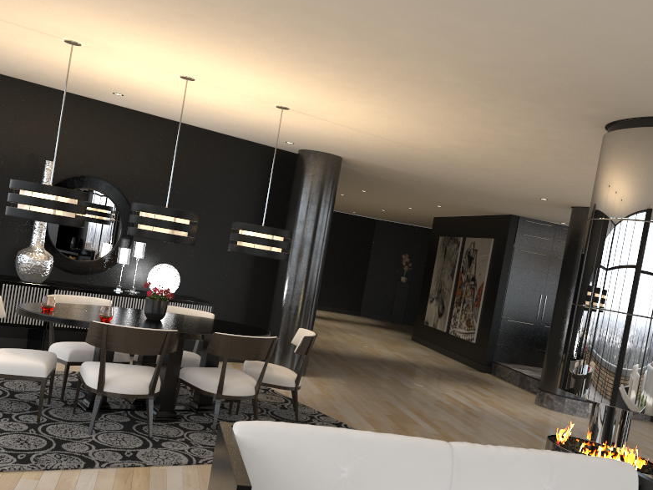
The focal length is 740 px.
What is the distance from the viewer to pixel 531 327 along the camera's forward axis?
12.5m

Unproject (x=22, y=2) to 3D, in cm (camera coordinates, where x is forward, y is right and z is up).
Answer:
(471, -186, 148)

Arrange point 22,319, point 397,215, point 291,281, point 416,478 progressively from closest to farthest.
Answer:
point 416,478
point 22,319
point 291,281
point 397,215

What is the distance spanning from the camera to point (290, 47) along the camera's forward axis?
4.61 meters

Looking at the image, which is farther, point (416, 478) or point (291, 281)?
point (291, 281)

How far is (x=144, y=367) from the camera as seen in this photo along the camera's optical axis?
564 centimetres

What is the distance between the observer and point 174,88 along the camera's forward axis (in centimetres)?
660

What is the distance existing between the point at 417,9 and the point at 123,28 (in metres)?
2.23

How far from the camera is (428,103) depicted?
5409 millimetres

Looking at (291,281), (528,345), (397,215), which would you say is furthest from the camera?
(397,215)

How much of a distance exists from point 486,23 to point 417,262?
55.5 ft

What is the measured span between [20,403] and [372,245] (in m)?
15.2

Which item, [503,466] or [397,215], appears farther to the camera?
[397,215]

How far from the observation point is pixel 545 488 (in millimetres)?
3262

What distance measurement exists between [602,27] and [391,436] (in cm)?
204

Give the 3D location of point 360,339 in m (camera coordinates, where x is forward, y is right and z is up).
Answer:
(14.42, 0.67, -1.86)

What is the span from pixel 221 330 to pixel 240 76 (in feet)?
6.64

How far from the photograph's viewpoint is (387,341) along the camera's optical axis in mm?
14789

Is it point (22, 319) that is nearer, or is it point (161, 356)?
point (161, 356)

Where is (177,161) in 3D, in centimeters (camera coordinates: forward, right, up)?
(863, -170, 95)

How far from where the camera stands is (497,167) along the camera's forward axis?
7718 millimetres

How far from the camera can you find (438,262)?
49.8ft

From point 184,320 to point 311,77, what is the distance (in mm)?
2363
